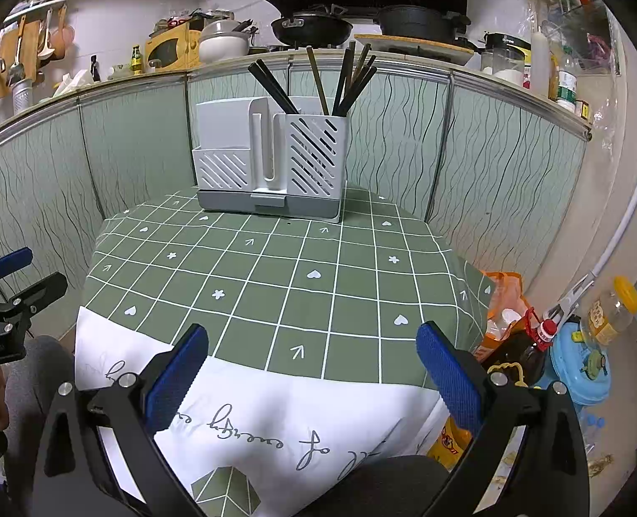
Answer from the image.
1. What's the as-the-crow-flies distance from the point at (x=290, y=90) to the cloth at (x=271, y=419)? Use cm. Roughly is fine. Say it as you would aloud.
seventy-seven centimetres
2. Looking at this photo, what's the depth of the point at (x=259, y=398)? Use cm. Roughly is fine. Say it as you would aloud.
eighteen centimetres
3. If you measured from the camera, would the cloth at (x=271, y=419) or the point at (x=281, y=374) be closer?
the cloth at (x=271, y=419)
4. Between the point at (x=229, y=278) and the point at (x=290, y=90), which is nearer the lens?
the point at (x=229, y=278)
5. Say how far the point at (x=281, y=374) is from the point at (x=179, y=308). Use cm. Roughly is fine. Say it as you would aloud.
thirteen centimetres
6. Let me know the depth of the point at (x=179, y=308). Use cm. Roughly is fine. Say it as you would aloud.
twenty-four centimetres
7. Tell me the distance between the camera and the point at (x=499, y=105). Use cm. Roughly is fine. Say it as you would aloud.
forty-three centimetres
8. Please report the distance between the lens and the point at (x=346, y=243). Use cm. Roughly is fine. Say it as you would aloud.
thirty-five centimetres
